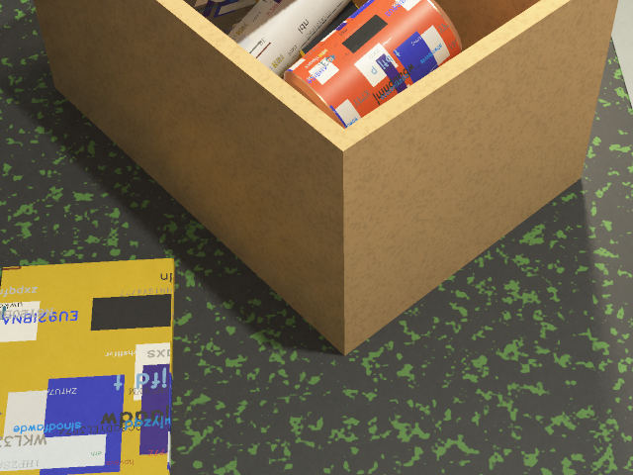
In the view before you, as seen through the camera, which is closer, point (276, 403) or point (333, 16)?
point (276, 403)

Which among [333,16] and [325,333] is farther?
[333,16]

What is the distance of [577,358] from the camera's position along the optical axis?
0.924 metres

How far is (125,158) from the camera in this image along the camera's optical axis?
1059 mm

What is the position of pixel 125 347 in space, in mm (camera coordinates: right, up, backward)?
(-140, -81, -928)

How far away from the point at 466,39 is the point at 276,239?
0.252 meters

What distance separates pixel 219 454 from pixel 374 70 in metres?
0.286

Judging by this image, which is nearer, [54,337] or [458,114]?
[458,114]

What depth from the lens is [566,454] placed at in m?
0.875

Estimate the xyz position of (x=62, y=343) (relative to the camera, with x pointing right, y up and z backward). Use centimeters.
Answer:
(-18.6, -7.8, -93.1)

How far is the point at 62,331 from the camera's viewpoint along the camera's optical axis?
93.8 cm

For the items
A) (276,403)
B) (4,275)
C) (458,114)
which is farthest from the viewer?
(4,275)

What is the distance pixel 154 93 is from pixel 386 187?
218 millimetres

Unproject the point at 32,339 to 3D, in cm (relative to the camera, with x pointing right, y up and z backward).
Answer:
(-21.0, -7.5, -93.4)

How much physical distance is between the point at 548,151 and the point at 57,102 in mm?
429

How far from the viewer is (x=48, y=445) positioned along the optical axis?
878 millimetres

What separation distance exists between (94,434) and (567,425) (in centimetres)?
33.1

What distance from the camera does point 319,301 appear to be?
0.911 meters

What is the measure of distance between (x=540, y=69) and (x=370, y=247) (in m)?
0.170

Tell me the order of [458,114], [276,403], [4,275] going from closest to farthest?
[458,114] < [276,403] < [4,275]

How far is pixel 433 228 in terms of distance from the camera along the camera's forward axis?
90.5 cm

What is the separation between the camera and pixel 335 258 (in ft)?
2.790

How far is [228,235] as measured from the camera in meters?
0.980
